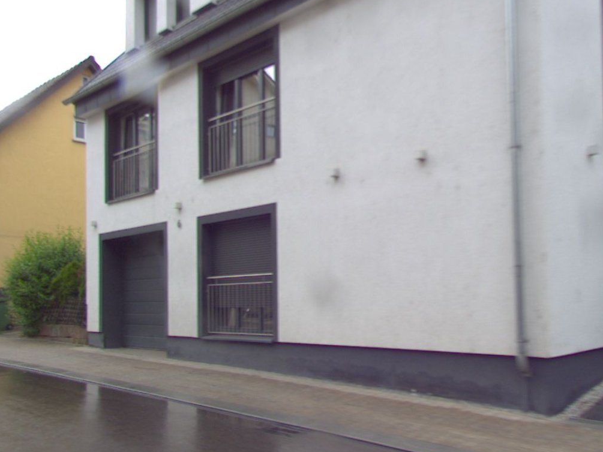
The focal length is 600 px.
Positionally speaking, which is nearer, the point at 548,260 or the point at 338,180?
the point at 548,260

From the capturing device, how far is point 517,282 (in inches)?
257

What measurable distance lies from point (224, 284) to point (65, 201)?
14.5 meters

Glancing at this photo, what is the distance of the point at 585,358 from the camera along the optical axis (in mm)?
6688

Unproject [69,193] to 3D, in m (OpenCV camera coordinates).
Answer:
(-8.48, -1.12, 23.79)

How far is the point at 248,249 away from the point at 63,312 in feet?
25.2

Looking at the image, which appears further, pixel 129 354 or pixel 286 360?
pixel 129 354

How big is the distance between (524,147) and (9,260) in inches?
616

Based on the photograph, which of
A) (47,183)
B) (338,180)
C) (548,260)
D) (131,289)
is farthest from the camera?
(47,183)

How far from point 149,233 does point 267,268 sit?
3661 mm

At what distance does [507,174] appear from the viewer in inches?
263

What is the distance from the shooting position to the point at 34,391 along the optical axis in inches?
658

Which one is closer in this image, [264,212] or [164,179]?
[264,212]

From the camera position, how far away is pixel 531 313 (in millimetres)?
6343

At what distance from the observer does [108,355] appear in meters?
13.3

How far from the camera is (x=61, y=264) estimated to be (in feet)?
56.2

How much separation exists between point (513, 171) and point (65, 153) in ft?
67.4

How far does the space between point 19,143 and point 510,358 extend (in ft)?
68.1

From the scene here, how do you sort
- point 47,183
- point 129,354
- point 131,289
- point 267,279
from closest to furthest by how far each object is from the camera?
1. point 267,279
2. point 129,354
3. point 131,289
4. point 47,183

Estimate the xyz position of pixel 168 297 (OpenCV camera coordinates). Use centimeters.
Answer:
(-256, 138, 1216)

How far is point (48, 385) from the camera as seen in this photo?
16.6m

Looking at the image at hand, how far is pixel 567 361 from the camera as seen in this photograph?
6.35m

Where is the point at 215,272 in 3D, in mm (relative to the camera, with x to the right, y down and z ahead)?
(-1565, 850, 11380)
